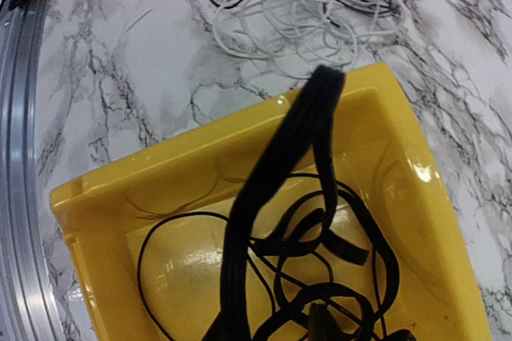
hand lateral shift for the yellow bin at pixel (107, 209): 7 centimeters left.
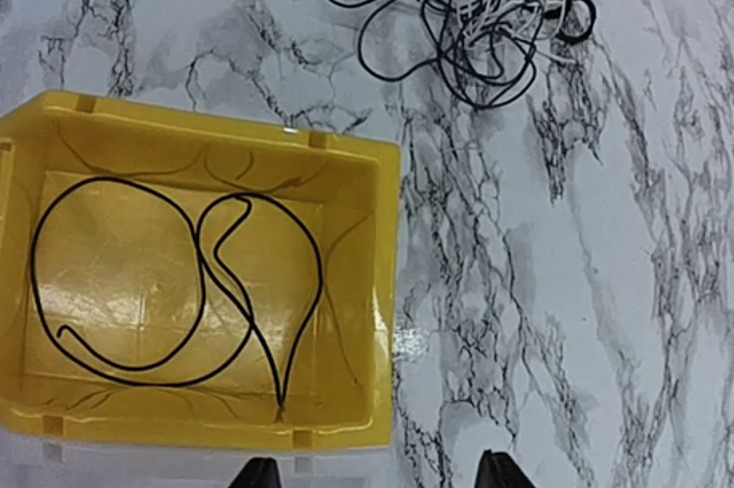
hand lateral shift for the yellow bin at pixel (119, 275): 12 centimeters left.
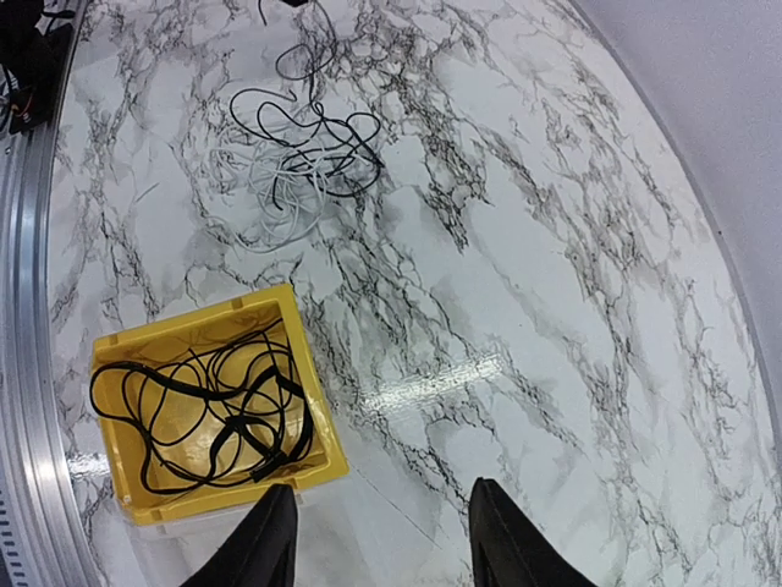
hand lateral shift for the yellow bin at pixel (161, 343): 14 centimeters left.
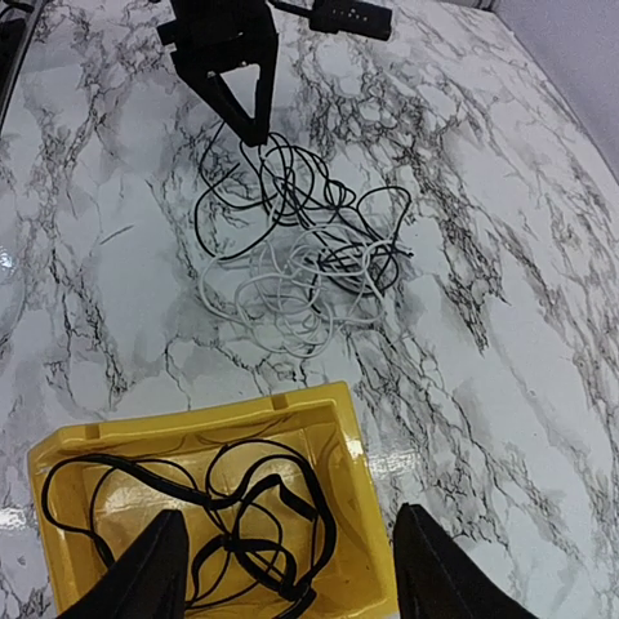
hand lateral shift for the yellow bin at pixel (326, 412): 2 centimeters right.
